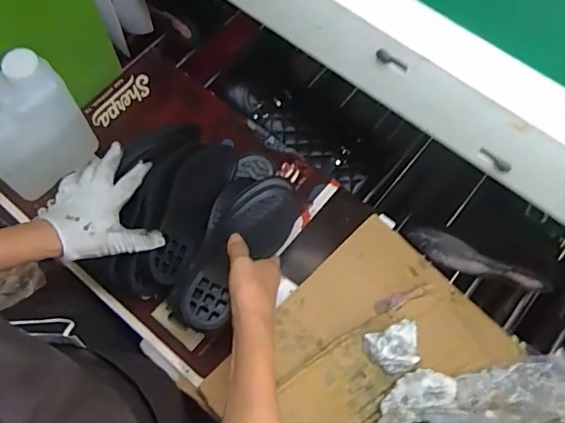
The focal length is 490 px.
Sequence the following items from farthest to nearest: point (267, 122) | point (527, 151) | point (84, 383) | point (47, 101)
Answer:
point (267, 122), point (47, 101), point (527, 151), point (84, 383)

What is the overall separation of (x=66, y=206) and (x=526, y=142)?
475 millimetres

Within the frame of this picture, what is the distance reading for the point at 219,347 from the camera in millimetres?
607

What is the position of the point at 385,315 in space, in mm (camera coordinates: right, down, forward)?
(129, 131, 620)

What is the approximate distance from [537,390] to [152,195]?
1.682ft

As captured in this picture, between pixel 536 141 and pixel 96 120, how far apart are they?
1.990 feet

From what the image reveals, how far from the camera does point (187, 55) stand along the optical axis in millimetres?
842

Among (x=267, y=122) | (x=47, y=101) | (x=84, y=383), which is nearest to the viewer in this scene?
(x=84, y=383)

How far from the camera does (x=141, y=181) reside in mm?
608

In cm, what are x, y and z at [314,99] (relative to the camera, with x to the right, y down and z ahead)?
(4.9, -17.3, 75.9)

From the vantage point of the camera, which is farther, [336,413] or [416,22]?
[336,413]

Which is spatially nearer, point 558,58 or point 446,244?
point 558,58

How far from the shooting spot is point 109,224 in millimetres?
564

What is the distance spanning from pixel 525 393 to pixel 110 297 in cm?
52.1

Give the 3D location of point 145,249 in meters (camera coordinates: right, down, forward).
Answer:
(-0.158, 0.044, 0.562)

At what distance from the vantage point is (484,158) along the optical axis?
0.423m

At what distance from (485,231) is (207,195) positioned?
1.287ft

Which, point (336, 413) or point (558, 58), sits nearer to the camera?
point (558, 58)

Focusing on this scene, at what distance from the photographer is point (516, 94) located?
0.370 metres

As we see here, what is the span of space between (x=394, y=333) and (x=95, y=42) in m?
0.553

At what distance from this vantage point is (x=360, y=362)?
1.965ft

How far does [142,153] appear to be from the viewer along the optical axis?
2.073 feet

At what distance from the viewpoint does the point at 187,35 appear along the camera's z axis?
84.1 cm
